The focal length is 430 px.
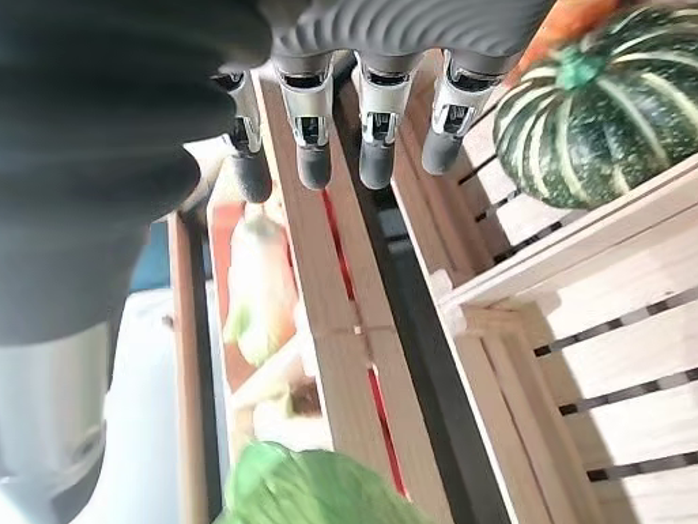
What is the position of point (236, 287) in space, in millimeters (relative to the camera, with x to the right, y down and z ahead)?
(-172, 40, 653)

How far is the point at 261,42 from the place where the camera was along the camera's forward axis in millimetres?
67

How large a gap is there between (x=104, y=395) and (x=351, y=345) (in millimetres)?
438

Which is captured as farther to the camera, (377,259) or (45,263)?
(377,259)

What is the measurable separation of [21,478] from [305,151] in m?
0.14

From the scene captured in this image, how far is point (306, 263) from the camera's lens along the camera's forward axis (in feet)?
1.78

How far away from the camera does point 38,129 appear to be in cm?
4.9

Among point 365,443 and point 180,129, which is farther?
point 365,443

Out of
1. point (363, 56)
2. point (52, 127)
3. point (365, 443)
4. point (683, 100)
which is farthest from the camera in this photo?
point (365, 443)

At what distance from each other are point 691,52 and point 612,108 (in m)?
0.07

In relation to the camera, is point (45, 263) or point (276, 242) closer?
point (45, 263)

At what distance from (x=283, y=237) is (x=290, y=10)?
518 millimetres

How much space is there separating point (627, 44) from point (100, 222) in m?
0.47

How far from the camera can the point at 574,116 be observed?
393mm

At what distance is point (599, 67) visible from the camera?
1.294 feet

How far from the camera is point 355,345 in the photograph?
50.5 cm

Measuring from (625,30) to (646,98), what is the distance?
83 mm

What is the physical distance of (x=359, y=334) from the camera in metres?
0.52

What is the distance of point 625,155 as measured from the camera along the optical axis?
1.215 ft

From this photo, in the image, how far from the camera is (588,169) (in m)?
0.39

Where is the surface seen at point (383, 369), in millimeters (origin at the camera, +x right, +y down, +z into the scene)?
(41, 128, 501)

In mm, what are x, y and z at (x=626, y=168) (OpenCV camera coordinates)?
(236, -79, 373)

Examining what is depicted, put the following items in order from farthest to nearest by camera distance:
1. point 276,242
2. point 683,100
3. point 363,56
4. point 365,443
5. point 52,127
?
point 276,242 > point 365,443 > point 683,100 > point 363,56 > point 52,127
